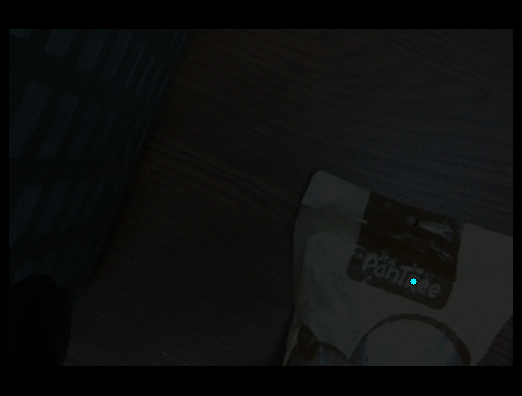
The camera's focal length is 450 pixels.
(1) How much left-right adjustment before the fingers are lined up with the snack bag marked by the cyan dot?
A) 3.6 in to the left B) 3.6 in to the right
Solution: B
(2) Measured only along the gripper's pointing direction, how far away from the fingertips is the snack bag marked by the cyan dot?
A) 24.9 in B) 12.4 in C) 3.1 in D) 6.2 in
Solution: D
